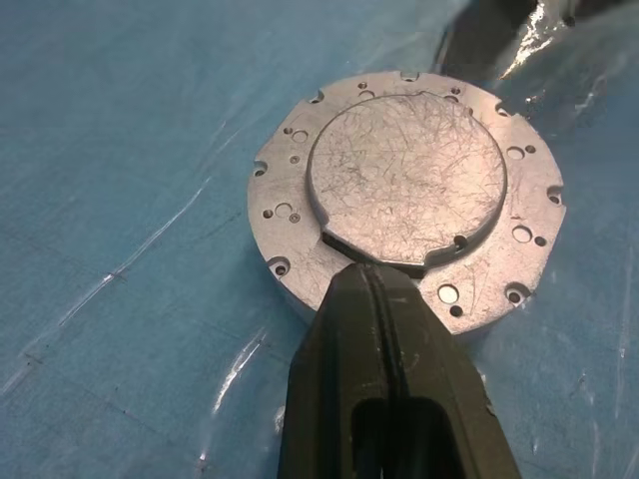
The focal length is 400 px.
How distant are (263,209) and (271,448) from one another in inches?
2.93

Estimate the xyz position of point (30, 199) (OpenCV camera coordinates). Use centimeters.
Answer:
(-13.0, -2.0, 17.2)

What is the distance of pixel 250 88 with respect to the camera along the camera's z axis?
0.662 feet

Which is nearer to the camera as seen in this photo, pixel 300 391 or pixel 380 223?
pixel 300 391

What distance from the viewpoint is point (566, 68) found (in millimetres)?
208

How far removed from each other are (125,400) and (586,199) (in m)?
0.196

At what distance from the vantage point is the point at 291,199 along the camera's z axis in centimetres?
11.9

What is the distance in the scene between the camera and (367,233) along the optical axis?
10.6 cm

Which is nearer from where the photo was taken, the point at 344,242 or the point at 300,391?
the point at 300,391

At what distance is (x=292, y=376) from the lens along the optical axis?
2.56 inches

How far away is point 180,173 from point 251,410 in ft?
0.350

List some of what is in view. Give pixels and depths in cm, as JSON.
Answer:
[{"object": "lid", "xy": [403, 180], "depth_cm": 11.3}]

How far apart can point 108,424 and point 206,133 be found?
0.420ft

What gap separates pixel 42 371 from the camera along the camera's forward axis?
135 millimetres

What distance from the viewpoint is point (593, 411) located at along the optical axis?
12.5cm

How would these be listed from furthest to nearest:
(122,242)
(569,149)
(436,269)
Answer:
(569,149), (122,242), (436,269)

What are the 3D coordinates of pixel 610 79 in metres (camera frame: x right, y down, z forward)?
(0.151, -0.086, 0.203)

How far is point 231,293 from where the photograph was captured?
0.478 ft
